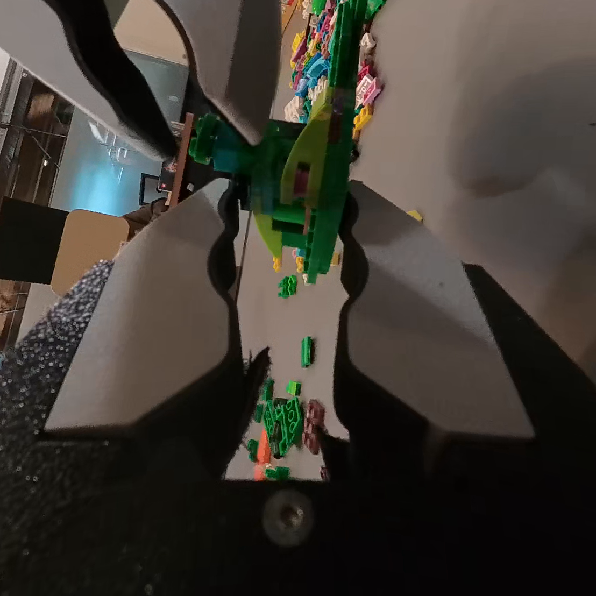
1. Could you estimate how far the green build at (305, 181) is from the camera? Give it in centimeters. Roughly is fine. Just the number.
10
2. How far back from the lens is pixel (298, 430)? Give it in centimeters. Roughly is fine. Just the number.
28
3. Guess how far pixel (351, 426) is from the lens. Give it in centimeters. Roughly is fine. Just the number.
8
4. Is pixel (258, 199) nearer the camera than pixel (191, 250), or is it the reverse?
pixel (191, 250)
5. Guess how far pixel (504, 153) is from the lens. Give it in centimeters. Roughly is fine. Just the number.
14
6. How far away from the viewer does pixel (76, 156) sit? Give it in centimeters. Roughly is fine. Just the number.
362
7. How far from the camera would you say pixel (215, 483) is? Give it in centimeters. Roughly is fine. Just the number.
6
